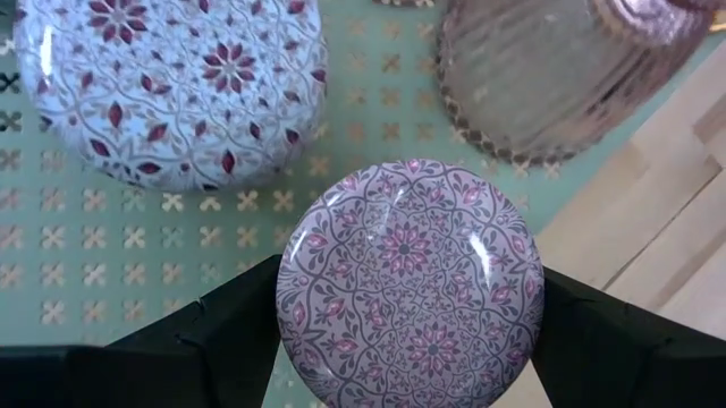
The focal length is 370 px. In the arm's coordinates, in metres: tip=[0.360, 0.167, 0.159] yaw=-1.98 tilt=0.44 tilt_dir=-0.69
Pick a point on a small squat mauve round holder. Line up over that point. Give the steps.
Small squat mauve round holder: pixel (411, 282)
Spot straight below the gripper: (400, 271)
Offset right in the image ≈ -0.003 m
Offset up in the image ≈ 0.000 m
Image right, in the arm's axes = (cos(yaw), sin(yaw)) = (cos(-1.98), sin(-1.98)) = (-0.398, -0.917)
Image up, in the arm's axes = (-sin(yaw), cos(yaw)) = (0.917, -0.398)
Move = offset right × image right + offset up × image up = -0.003 × (-0.398, -0.917) + 0.000 × (0.917, -0.398) = (0.001, 0.003) m
New position = tip + move = (0.360, 0.167) + (0.001, 0.003) = (0.361, 0.170) m
Length of the move = √(0.001² + 0.003²) = 0.003 m
Lined up before moving (within 0.02 m)? 0.003 < 0.02, so yes
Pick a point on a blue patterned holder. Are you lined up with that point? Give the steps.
Blue patterned holder: pixel (170, 84)
Spot straight below the gripper: (400, 271)
Offset right in the image ≈ -0.054 m
Offset up in the image ≈ 0.041 m
Image right, in the arm's axes = (cos(yaw), sin(yaw)) = (cos(-1.98), sin(-1.98)) = (-0.398, -0.917)
Image up, in the arm's axes = (-sin(yaw), cos(yaw)) = (0.917, -0.398)
Move = offset right × image right + offset up × image up = -0.054 × (-0.398, -0.917) + 0.041 × (0.917, -0.398) = (0.059, 0.033) m
New position = tip + move = (0.360, 0.167) + (0.059, 0.033) = (0.419, 0.200) m
Length of the move = √(0.059² + 0.033²) = 0.068 m
Lined up (within 0.02 m)? 0.068 ≥ 0.02, so no
